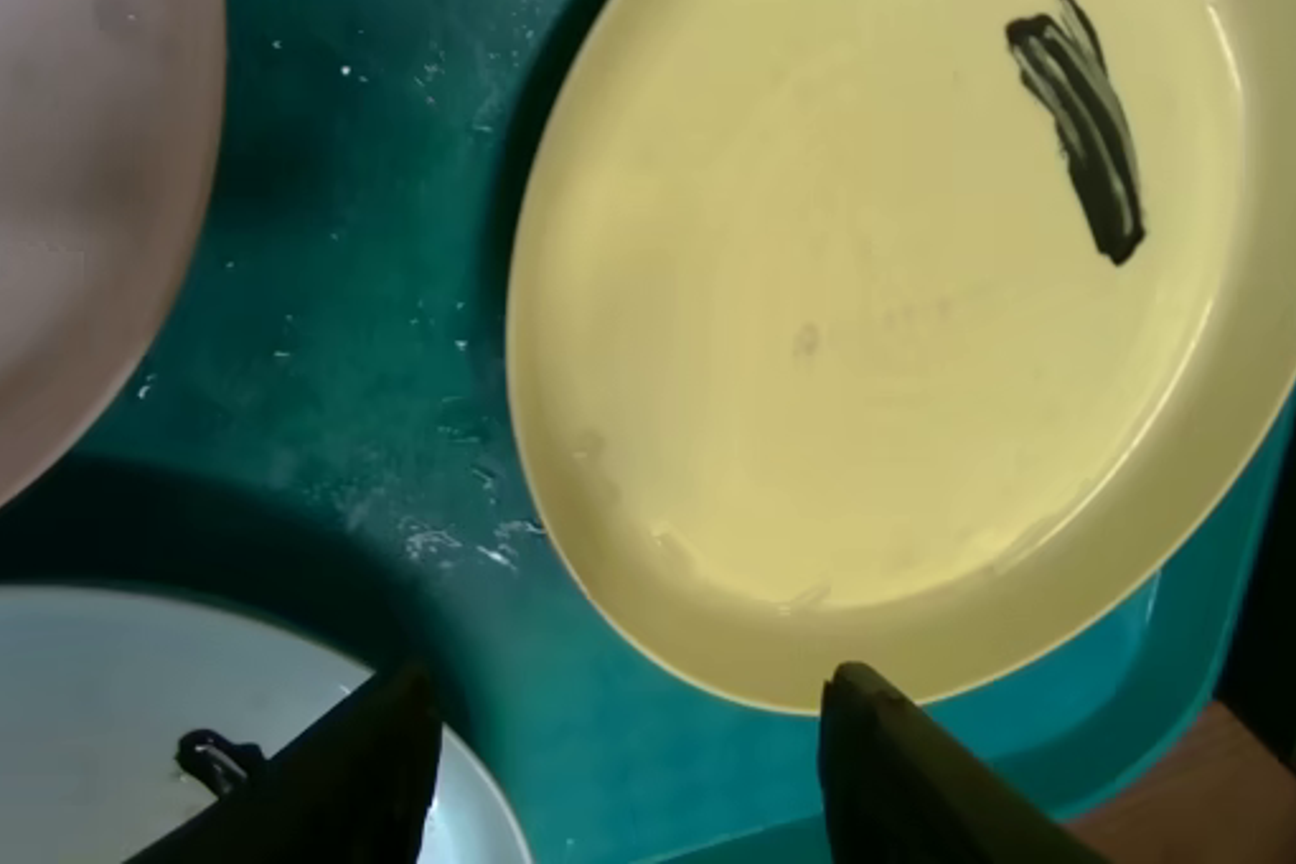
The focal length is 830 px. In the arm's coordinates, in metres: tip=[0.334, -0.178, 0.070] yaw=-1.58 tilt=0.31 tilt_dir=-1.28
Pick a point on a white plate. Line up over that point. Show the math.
White plate: pixel (8, 700)
Where the gripper would land: (530, 488)
Error right in the image ≈ -0.093 m
Error up in the image ≈ -0.035 m
Image right, in the arm's axes = (cos(yaw), sin(yaw)) = (cos(-1.58), sin(-1.58)) = (-0.009, -1.000)
Image up, in the arm's axes = (-sin(yaw), cos(yaw)) = (1.000, -0.009)
Move = error right × image right + error up × image up = -0.093 × (-0.009, -1.000) + (-0.035) × (1.000, -0.009) = (-0.034, 0.093) m
Target = tip + move = (0.334, -0.178) + (-0.034, 0.093) = (0.300, -0.085) m
Length of the move = √((-0.034)² + 0.093²) = 0.099 m
Lined up before moving (within 0.02 m)? 0.099 ≥ 0.02, so no
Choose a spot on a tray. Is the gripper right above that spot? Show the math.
Tray: pixel (290, 484)
Where the gripper would land: (530, 488)
Error right in the image ≈ -0.042 m
Error up in the image ≈ -0.002 m
Image right, in the arm's axes = (cos(yaw), sin(yaw)) = (cos(-1.58), sin(-1.58)) = (-0.009, -1.000)
Image up, in the arm's axes = (-sin(yaw), cos(yaw)) = (1.000, -0.009)
Move = error right × image right + error up × image up = -0.042 × (-0.009, -1.000) + (-0.002) × (1.000, -0.009) = (-0.002, 0.042) m
Target = tip + move = (0.334, -0.178) + (-0.002, 0.042) = (0.332, -0.136) m
Length of the move = √((-0.002)² + 0.042²) = 0.042 m
Lined up (within 0.02 m)? 0.042 ≥ 0.02, so no
